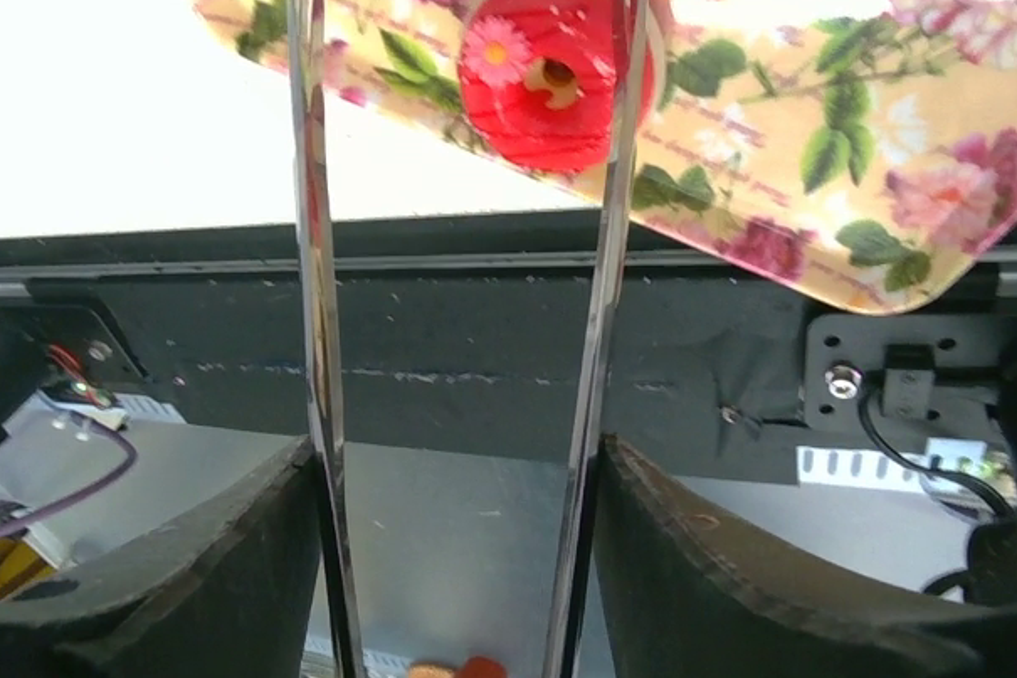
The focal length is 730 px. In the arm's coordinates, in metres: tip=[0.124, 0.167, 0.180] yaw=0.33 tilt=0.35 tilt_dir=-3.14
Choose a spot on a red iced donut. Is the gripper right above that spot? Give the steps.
Red iced donut: pixel (538, 49)
Spot straight below the gripper: (590, 145)
Gap right in the image ≈ -0.019 m
Gap up in the image ≈ 0.030 m
Image right, in the arm's axes = (cos(yaw), sin(yaw)) = (cos(0.33), sin(0.33)) = (0.946, 0.324)
Image up, in the arm's axes = (-sin(yaw), cos(yaw)) = (-0.324, 0.946)
Move = gap right × image right + gap up × image up = -0.019 × (0.946, 0.324) + 0.030 × (-0.324, 0.946) = (-0.028, 0.022) m
Goal = tip + move = (0.124, 0.167) + (-0.028, 0.022) = (0.096, 0.189) m
Length of the move = √((-0.028)² + 0.022²) = 0.036 m
Lined up (within 0.02 m)? 0.036 ≥ 0.02, so no
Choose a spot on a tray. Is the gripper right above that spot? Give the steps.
Tray: pixel (900, 81)
Spot straight below the gripper: (590, 145)
Gap right in the image ≈ 0.089 m
Gap up in the image ≈ 0.021 m
Image right, in the arm's axes = (cos(yaw), sin(yaw)) = (cos(0.33), sin(0.33)) = (0.946, 0.324)
Image up, in the arm's axes = (-sin(yaw), cos(yaw)) = (-0.324, 0.946)
Move = gap right × image right + gap up × image up = 0.089 × (0.946, 0.324) + 0.021 × (-0.324, 0.946) = (0.077, 0.049) m
Goal = tip + move = (0.124, 0.167) + (0.077, 0.049) = (0.201, 0.216) m
Length of the move = √(0.077² + 0.049²) = 0.091 m
Lined up (within 0.02 m)? 0.091 ≥ 0.02, so no
